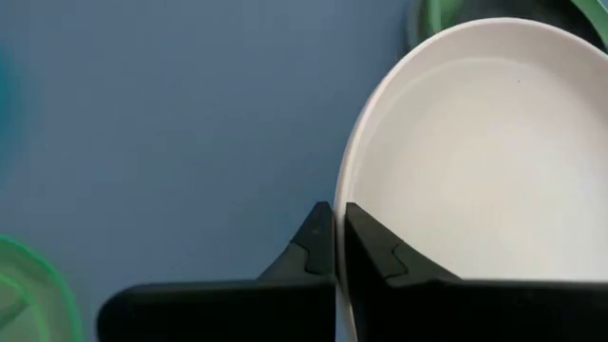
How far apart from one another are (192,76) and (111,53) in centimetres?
5.8

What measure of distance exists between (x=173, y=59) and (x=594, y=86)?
0.26 meters

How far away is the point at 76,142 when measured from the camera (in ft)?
0.66

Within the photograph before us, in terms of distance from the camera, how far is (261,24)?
10.46 inches

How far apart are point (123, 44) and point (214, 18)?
0.07 m

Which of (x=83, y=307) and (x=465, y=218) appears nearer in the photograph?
(x=465, y=218)

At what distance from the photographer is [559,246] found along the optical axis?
0.475ft

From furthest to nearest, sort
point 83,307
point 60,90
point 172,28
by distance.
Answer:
point 172,28 > point 60,90 > point 83,307

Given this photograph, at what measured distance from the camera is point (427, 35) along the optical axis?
0.29 m

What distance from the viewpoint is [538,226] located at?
0.470 feet

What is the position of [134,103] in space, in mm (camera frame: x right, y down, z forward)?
(-119, -49, 218)

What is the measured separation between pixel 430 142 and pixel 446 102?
0.064ft

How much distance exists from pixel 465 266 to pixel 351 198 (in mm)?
62

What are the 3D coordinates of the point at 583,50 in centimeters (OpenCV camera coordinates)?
(12.4, -5.3, 13.5)

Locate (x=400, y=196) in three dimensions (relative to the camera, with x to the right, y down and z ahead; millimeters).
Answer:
(40, 10, 127)

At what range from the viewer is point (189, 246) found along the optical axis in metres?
0.20

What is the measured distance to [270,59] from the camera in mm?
258

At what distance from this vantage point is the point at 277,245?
220 mm

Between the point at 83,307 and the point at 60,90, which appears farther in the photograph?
the point at 60,90

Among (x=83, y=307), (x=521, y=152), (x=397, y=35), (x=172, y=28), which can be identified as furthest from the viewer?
(x=397, y=35)

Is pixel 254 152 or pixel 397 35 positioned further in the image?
pixel 397 35

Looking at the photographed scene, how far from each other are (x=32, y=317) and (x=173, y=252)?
77mm

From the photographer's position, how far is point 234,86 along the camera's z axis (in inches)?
9.53
